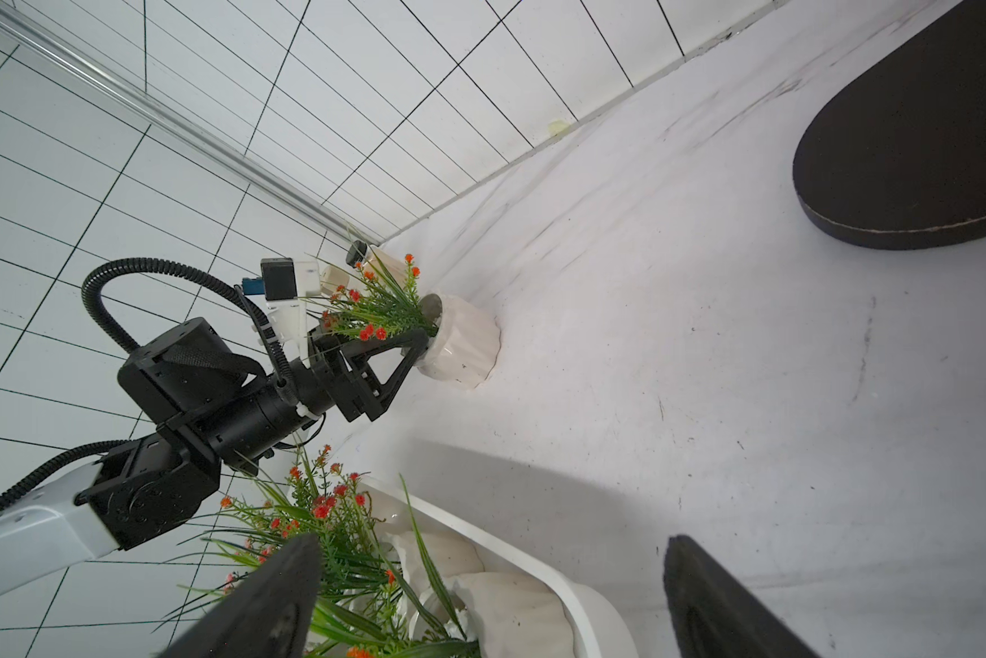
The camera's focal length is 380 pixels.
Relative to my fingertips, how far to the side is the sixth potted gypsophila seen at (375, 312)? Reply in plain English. The arm's lateral step to align the jaws with the sixth potted gypsophila seen at (375, 312) is 12.0cm left.
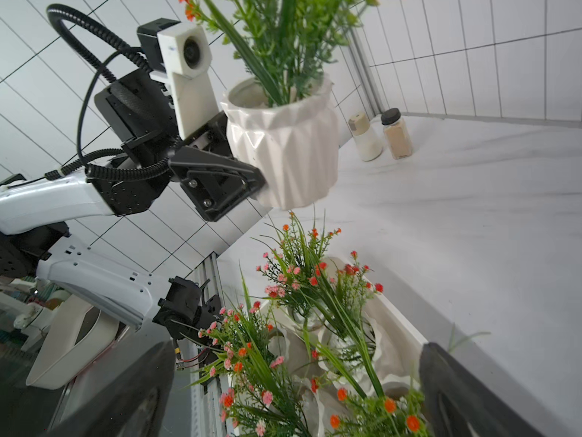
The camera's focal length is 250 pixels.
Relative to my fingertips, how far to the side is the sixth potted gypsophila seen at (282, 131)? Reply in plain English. The arm's lateral step to align the jaws with the sixth potted gypsophila seen at (282, 131) is 1.1cm left.
